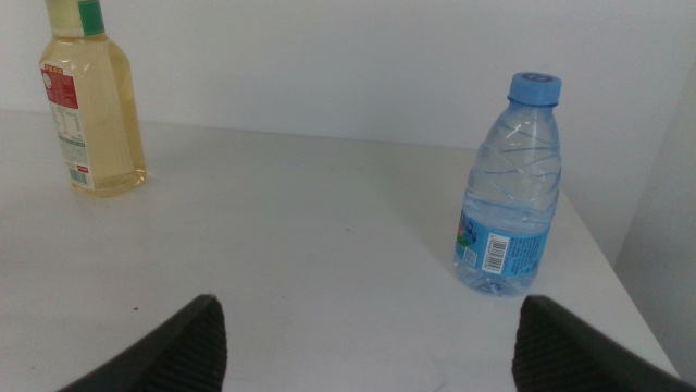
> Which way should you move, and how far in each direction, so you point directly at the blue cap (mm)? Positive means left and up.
(-113, 26)
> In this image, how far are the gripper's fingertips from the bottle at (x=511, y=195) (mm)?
256
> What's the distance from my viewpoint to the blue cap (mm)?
317
